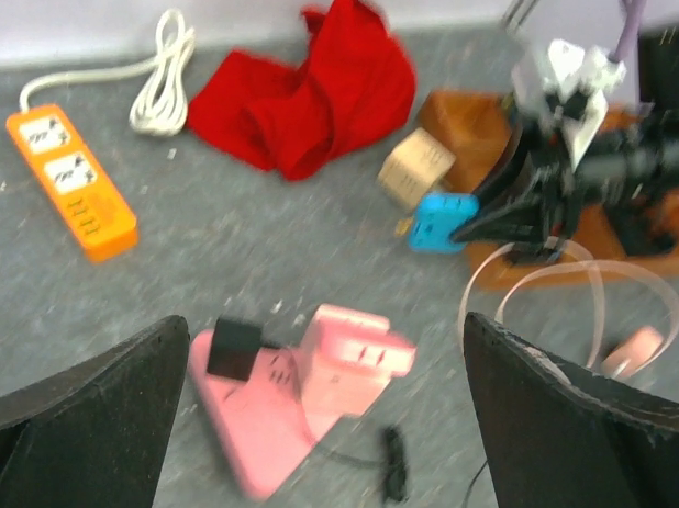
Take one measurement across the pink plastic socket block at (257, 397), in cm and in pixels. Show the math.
Actual size ≈ 7.5 cm
Endpoints: (215, 429), (294, 371)
Apparent size = √((294 - 215)² + (429 - 371)²) = 98 px
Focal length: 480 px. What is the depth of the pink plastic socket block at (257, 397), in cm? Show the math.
Depth = focal length · actual size / apparent size = 480 · 7.5 / 98 = 36.7 cm
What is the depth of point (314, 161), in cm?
52.9
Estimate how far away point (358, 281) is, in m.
0.492
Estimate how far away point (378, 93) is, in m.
0.551
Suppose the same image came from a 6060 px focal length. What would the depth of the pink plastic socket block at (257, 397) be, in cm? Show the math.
Depth = focal length · actual size / apparent size = 6060 · 7.5 / 98 = 463.8 cm
